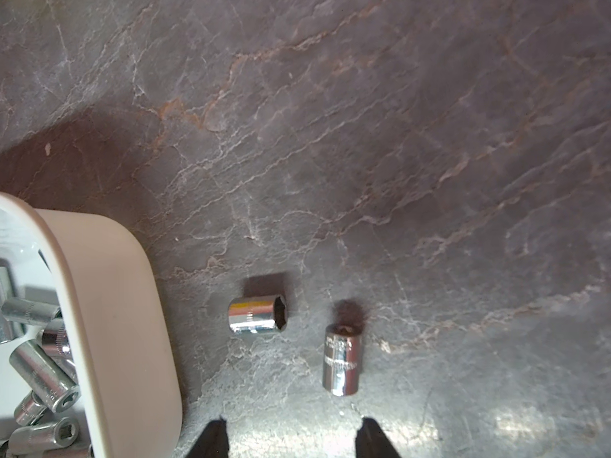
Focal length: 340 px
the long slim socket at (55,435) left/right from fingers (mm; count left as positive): +148
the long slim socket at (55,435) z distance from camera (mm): 213
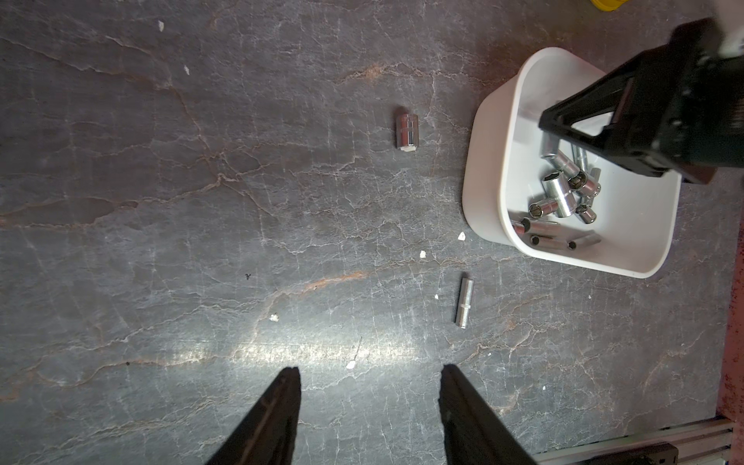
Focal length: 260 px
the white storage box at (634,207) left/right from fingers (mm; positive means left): -315
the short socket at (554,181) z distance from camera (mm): 285
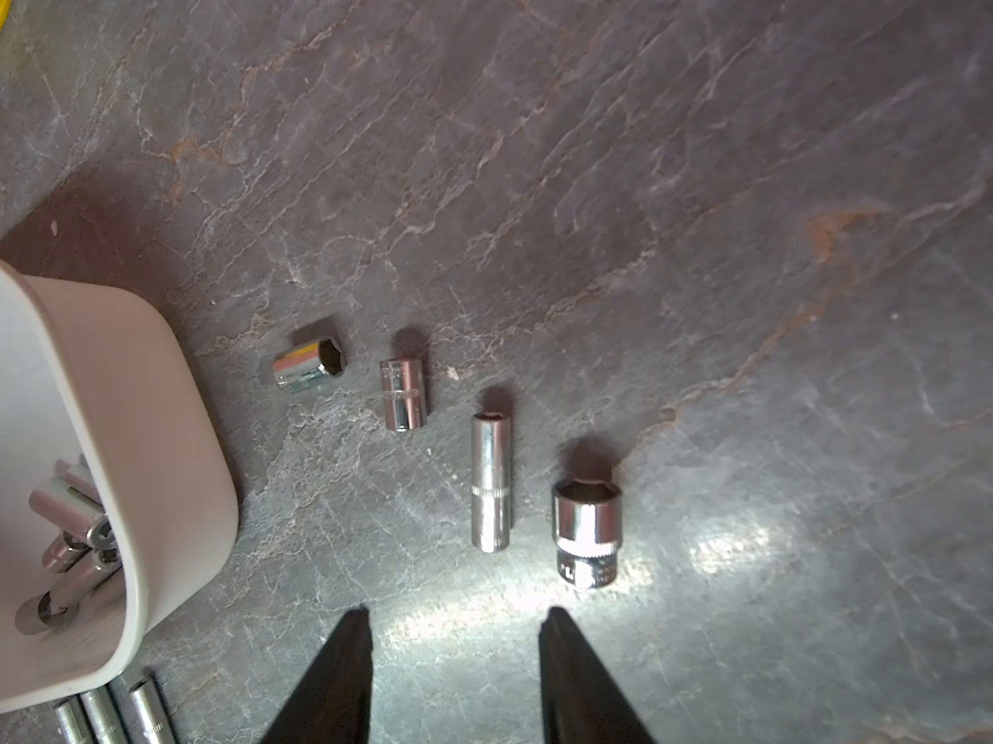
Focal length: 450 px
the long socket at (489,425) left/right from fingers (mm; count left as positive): -14
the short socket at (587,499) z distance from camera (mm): 151
